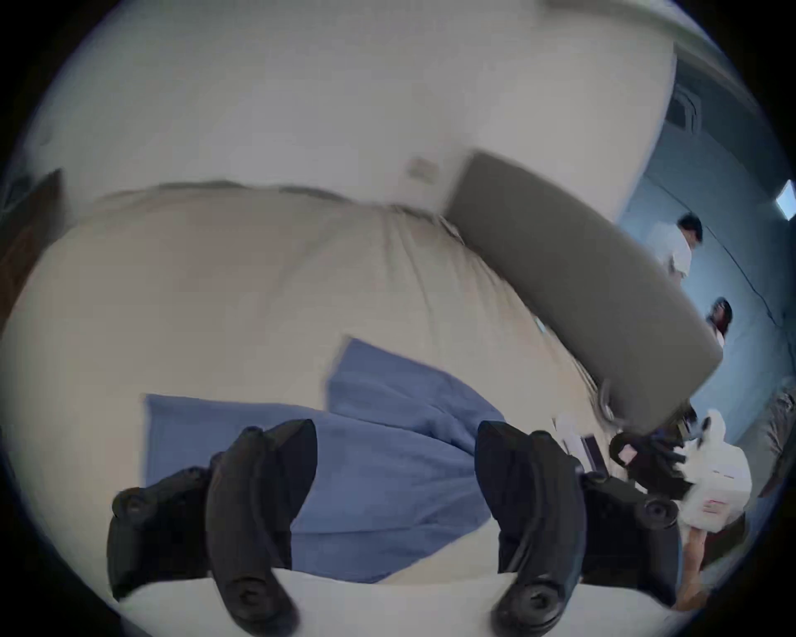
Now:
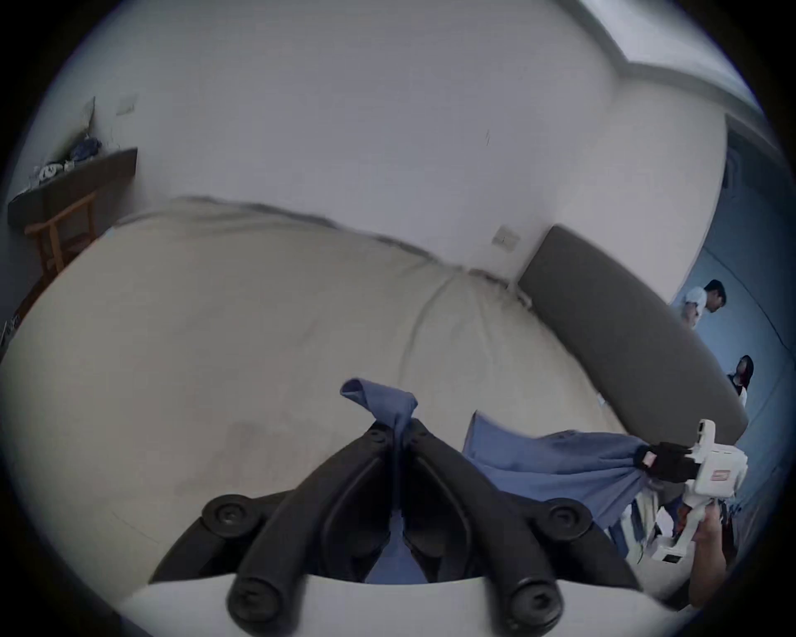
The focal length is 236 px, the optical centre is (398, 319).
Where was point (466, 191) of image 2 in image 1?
[369, 127]
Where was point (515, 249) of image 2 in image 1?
[436, 180]
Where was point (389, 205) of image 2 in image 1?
[290, 154]
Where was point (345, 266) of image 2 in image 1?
[235, 220]
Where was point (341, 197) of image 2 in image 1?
[241, 156]
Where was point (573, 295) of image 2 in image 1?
[500, 220]
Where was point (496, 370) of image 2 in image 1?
[389, 295]
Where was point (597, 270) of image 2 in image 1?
[523, 191]
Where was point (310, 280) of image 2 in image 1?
[196, 239]
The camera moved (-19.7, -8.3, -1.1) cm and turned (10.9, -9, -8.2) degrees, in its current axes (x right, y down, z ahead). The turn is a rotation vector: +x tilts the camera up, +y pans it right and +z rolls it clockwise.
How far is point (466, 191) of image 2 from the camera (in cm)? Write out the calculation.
Match in image 1: (369, 127)
Lens distortion: too large to triangulate
Depth ≈ 98.4 cm
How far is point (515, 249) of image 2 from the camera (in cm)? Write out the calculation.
Match in image 1: (436, 180)
Lens distortion: too large to triangulate
Depth ≈ 124.0 cm
